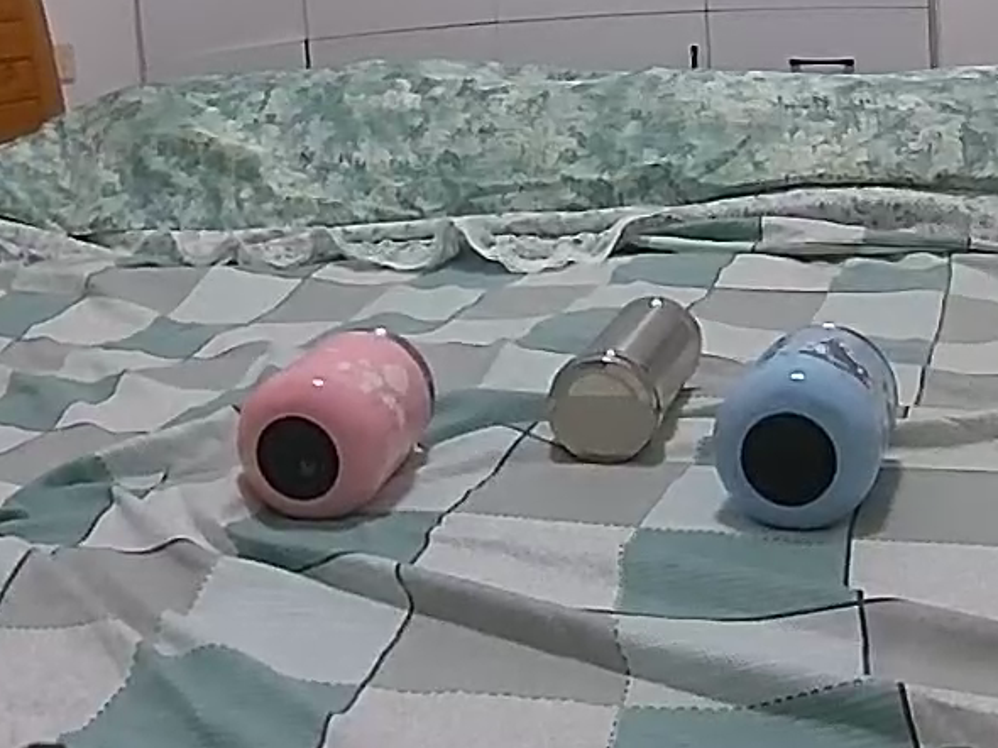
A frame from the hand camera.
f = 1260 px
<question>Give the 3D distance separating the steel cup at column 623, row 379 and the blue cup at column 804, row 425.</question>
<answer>15 centimeters</answer>
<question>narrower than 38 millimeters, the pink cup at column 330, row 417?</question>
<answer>nope</answer>
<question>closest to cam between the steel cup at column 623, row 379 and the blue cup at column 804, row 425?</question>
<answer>the blue cup</answer>
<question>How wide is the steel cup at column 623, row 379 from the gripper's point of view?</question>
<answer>6 centimeters</answer>
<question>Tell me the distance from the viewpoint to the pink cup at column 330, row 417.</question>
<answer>61 centimeters</answer>
